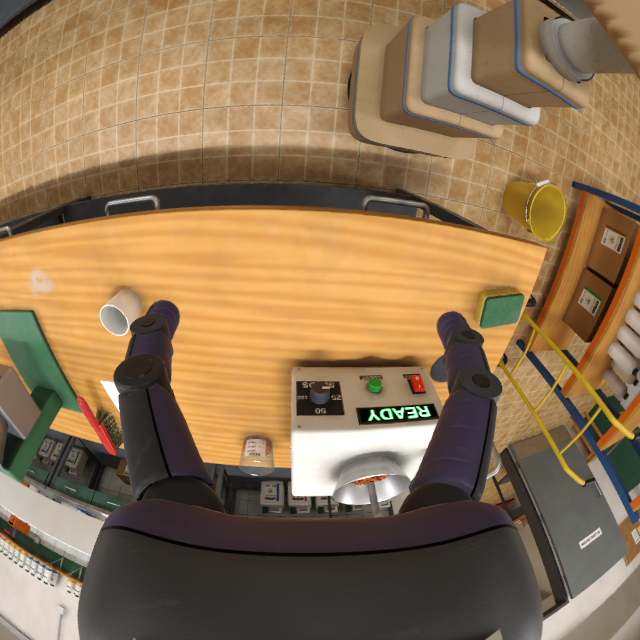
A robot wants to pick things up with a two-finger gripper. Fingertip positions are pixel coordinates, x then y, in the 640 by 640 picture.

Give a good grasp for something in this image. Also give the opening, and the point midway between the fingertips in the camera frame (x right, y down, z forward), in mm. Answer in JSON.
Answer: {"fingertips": [[475, 325], [496, 285]], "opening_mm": 89, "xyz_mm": [310, -26, 468]}

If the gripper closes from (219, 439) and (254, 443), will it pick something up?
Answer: No

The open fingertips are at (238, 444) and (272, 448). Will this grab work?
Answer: Yes

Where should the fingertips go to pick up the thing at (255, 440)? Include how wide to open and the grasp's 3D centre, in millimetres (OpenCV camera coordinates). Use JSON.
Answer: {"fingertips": [[237, 443], [272, 449]], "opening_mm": 85, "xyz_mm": [-153, 300, 616]}

